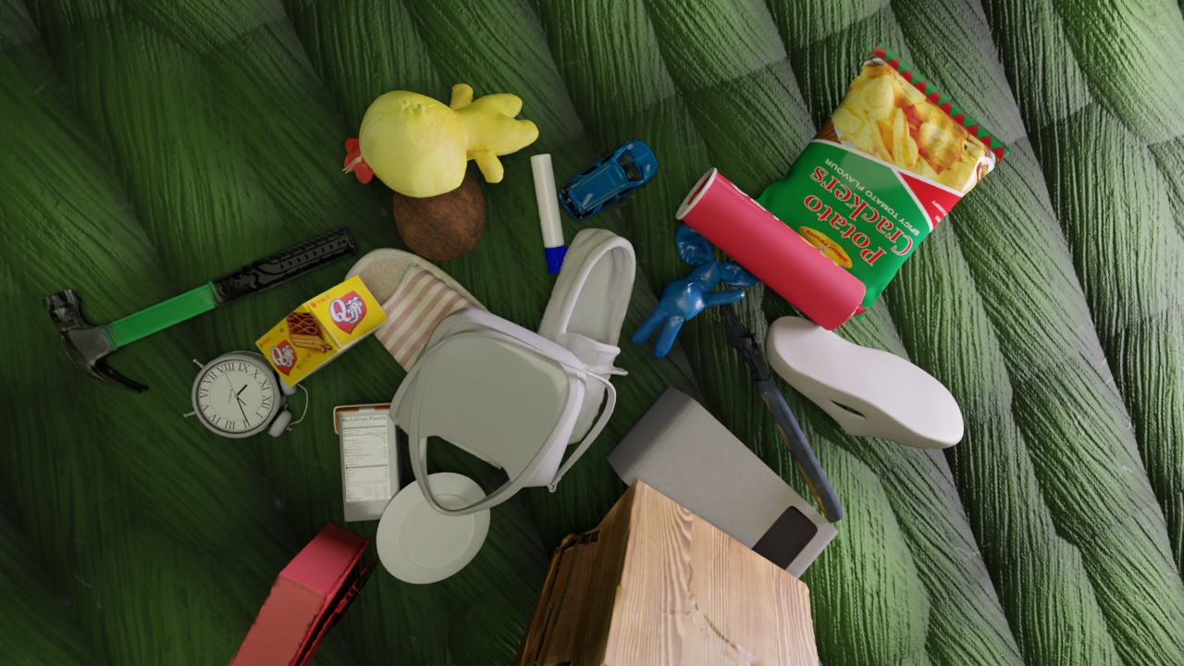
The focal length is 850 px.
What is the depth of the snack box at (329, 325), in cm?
89.1
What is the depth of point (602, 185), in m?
0.94
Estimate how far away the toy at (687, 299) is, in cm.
97.0
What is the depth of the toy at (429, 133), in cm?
90.6
